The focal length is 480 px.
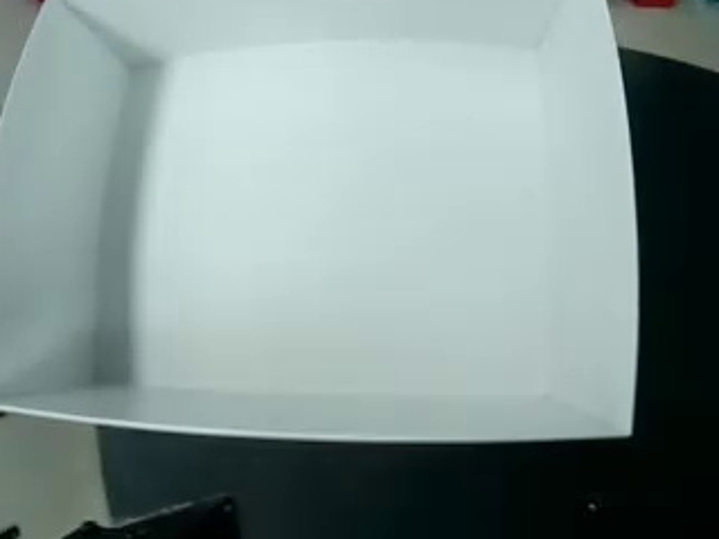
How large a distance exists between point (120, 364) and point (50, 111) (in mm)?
215

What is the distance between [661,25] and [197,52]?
1.42 metres

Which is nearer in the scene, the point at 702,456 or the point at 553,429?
the point at 553,429

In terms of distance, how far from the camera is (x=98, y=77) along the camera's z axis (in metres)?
0.35

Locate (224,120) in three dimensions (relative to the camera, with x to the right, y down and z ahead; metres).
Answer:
(-0.114, -0.127, 0.378)

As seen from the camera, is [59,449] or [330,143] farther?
[59,449]

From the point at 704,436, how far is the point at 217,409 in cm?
37.8

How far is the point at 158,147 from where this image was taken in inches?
15.05

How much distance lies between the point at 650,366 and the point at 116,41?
52.9 cm

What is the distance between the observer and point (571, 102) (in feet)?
0.93

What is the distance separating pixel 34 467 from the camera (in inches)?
38.81

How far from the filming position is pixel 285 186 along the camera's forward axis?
0.36 m

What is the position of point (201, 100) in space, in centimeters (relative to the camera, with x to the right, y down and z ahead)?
(-13.8, -15.0, 38.4)

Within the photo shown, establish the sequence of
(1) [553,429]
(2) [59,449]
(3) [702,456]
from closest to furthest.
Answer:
(1) [553,429]
(3) [702,456]
(2) [59,449]

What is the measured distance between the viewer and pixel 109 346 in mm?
364

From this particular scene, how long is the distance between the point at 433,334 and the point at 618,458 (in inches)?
7.08

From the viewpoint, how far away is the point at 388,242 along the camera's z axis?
0.35 meters

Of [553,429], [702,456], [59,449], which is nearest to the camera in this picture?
[553,429]

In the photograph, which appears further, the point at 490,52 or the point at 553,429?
the point at 490,52

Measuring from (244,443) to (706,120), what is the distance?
492 millimetres

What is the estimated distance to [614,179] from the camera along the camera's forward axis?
22.0 centimetres

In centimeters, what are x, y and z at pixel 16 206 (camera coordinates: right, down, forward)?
(-24.4, -5.5, 27.4)

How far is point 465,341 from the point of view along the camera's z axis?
33.6cm
